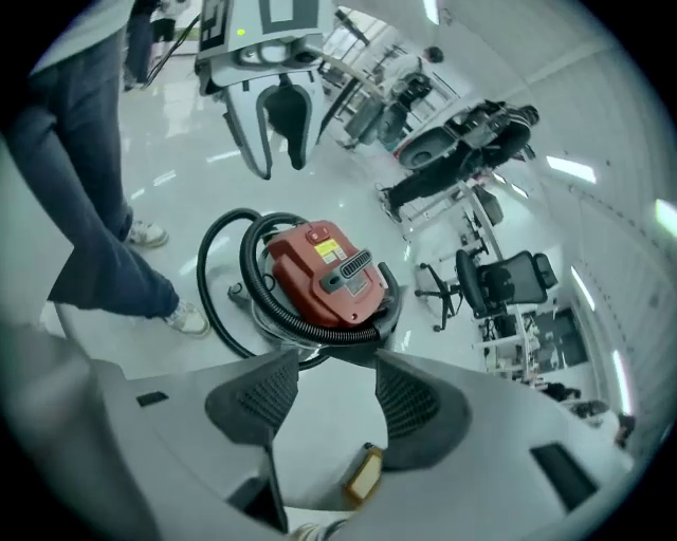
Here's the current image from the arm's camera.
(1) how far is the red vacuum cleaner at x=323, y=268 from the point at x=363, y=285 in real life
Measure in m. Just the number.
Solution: 0.097
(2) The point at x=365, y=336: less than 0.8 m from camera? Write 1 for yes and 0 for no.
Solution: 1
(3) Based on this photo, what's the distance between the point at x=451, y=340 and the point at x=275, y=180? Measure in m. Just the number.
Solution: 2.080
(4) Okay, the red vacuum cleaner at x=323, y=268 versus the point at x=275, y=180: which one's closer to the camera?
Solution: red vacuum cleaner at x=323, y=268
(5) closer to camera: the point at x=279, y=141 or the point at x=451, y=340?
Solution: point at x=279, y=141
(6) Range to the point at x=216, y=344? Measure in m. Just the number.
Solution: 0.473
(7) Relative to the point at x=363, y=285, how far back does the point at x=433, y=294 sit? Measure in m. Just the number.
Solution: 0.922
